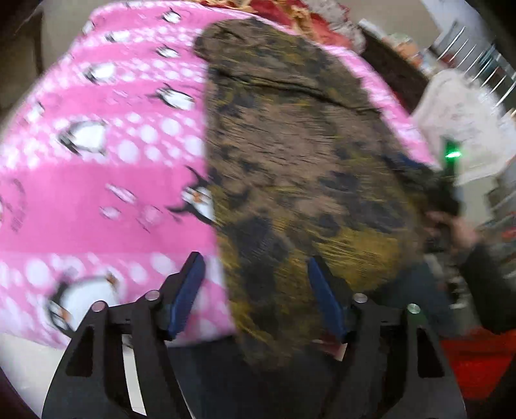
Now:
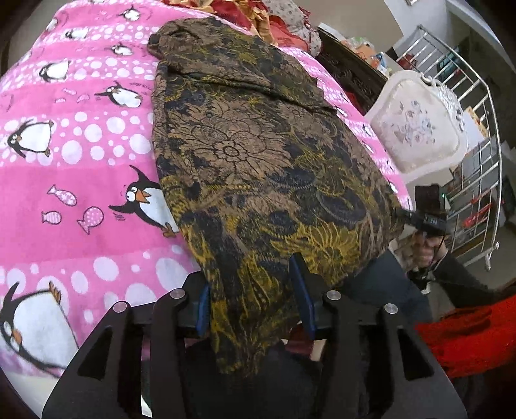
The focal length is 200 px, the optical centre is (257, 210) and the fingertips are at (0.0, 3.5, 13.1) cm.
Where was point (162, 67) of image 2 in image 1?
[212, 71]
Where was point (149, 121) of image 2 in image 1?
[203, 123]
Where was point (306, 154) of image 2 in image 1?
[352, 159]
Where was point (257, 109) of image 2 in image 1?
[306, 112]
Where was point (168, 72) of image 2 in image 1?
[218, 76]
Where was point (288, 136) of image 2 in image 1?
[336, 139]
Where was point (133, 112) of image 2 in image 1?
[187, 114]
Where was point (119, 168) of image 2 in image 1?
[176, 169]
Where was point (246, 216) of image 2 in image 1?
[295, 217]
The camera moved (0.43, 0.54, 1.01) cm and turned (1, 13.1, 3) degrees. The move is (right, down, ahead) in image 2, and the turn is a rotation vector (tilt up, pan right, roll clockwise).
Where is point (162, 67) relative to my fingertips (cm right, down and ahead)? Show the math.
Same point in image 1: (212, 71)
Lens distortion: too large to triangulate
Depth ≈ 18.9 cm
Right of the camera ≈ -12.4 cm
Down from the camera ≈ -18.6 cm
Offset = (right, down, depth) − fingertips = (-12.4, -18.6, 18.9) − (0.0, 3.5, 13.1) = (-12.4, -22.1, 5.8) cm
Would closing now pinch that exact spot? no
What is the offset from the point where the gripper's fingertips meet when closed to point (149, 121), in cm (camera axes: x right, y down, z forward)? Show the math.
Same point in image 1: (203, 123)
Lens distortion: too large to triangulate
Depth ≈ 16.4 cm
Right of the camera ≈ -10.7 cm
Down from the camera ≈ -8.9 cm
Offset = (right, down, depth) − fingertips = (-10.7, -8.9, 16.4) − (0.0, 3.5, 13.1) = (-10.7, -12.4, 3.3) cm
Would closing now pinch that exact spot? no
